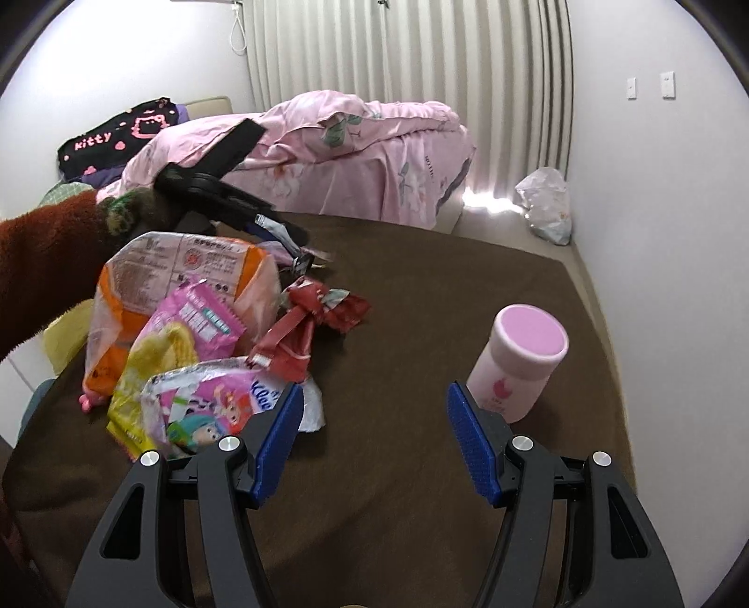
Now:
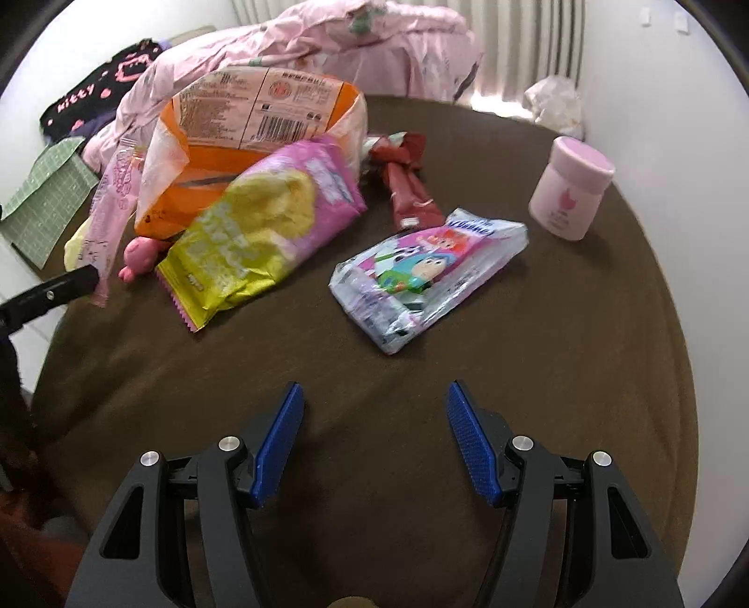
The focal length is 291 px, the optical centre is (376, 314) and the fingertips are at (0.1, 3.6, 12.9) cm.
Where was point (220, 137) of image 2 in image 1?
[146, 306]
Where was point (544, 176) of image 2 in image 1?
[482, 357]
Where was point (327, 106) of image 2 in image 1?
[234, 275]
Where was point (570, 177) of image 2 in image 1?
[507, 367]
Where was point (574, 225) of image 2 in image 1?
[511, 410]
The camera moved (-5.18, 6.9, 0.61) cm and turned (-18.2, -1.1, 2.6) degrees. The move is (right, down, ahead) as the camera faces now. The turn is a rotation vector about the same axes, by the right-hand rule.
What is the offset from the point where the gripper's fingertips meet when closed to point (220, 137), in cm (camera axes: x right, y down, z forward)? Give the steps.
Match in image 1: (146, 306)
Lens distortion: too large to triangulate
Depth: about 14.7 cm
Right of the camera: about -10.5 cm
Down from the camera: about -11.9 cm
Offset = (right, down, depth) - fingertips = (-10.5, -11.9, 14.7) - (0.1, 3.6, 12.9) = (-10.6, -15.5, 1.8) cm
Would the fingertips close on that exact spot? no
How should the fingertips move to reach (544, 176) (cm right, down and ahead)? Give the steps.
Match in image 1: (482, 357)
Lens distortion: too large to triangulate
Depth: about 17.0 cm
Right of the camera: about 12.4 cm
Down from the camera: about -10.2 cm
Offset = (right, down, depth) - fingertips = (12.4, -10.2, 17.0) - (0.1, 3.6, 12.9) = (12.3, -13.8, 4.1) cm
Would the fingertips close on that exact spot? no
